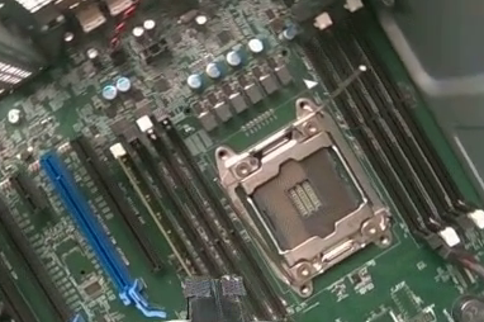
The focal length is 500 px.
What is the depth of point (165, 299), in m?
0.296
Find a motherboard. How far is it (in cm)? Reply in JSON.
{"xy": [252, 136], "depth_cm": 29.6}
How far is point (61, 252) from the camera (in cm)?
29.5
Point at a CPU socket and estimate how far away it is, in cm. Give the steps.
Pixel: (300, 189)
Edge pixels: (269, 138), (343, 259)
Span in the image = √((343 − 269)² + (259 − 138)²) = 142 px
True span ≈ 8.4 cm
Depth = focal length × true span ÷ span in the image = 500 × 8.4 ÷ 142 = 29.6 cm
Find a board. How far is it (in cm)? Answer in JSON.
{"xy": [393, 293], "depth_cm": 29.9}
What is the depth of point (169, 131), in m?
0.289
